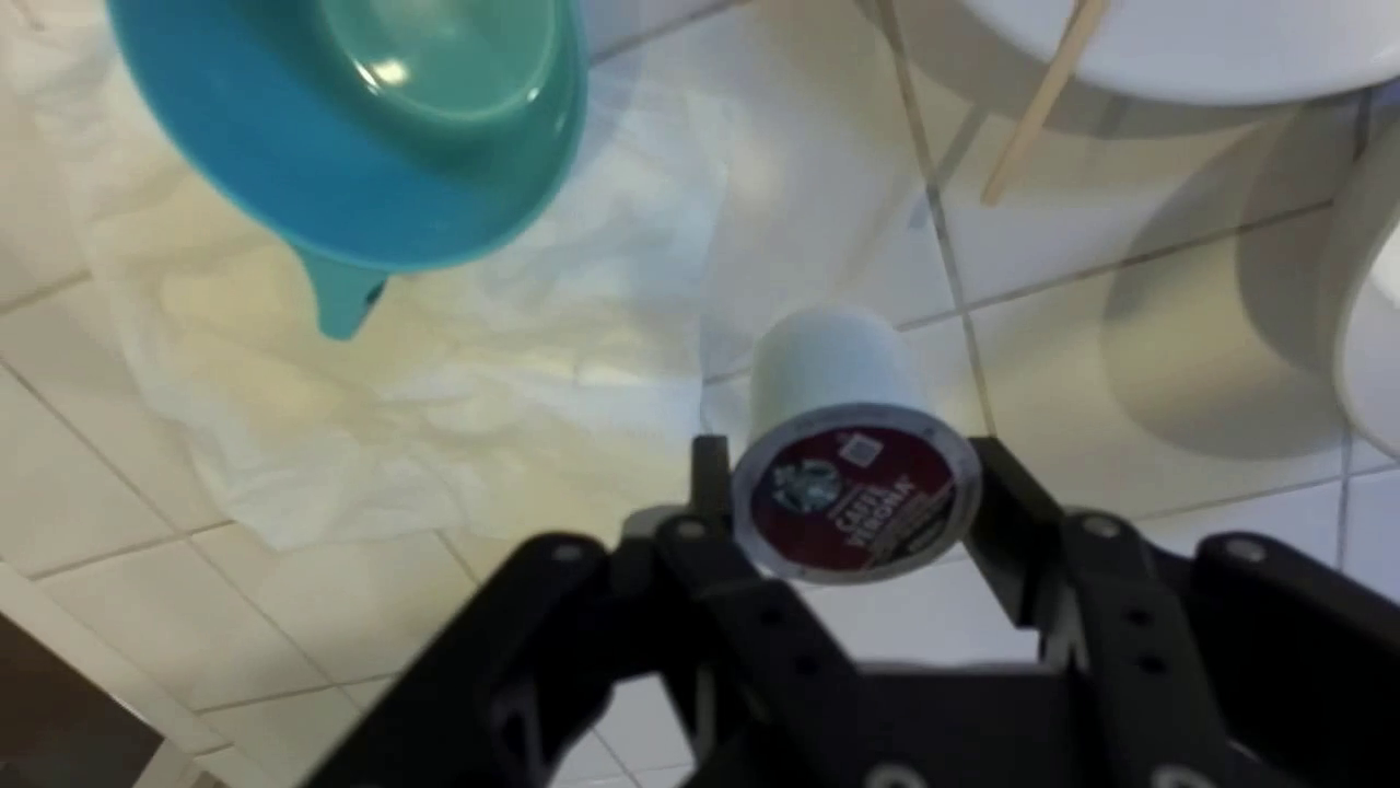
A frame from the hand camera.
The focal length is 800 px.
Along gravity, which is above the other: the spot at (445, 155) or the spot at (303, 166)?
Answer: spot at (303, 166)
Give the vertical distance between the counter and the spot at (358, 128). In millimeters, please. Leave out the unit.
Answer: 24
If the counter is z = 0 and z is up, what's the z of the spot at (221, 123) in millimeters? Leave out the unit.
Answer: 56
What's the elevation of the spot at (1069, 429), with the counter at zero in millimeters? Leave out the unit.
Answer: 0
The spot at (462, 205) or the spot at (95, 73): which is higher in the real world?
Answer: spot at (462, 205)
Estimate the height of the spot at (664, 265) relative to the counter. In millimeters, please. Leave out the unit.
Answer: 24
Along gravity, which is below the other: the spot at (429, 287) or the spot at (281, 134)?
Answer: spot at (429, 287)
